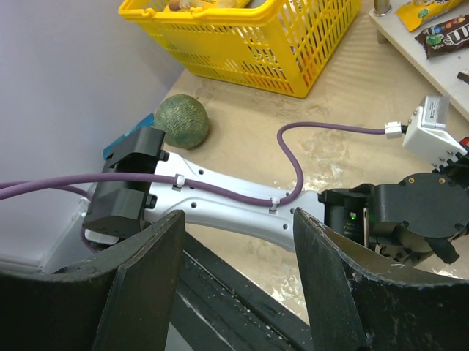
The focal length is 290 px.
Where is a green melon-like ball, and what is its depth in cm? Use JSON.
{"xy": [181, 117], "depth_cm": 59.7}
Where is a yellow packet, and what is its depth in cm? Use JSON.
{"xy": [415, 12], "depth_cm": 45.9}
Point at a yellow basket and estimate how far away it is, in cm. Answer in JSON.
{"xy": [274, 47], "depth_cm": 45.8}
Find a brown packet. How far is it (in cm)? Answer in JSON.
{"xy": [445, 38], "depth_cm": 42.0}
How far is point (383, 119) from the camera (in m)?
0.50
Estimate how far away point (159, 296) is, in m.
0.10
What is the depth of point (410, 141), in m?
0.32
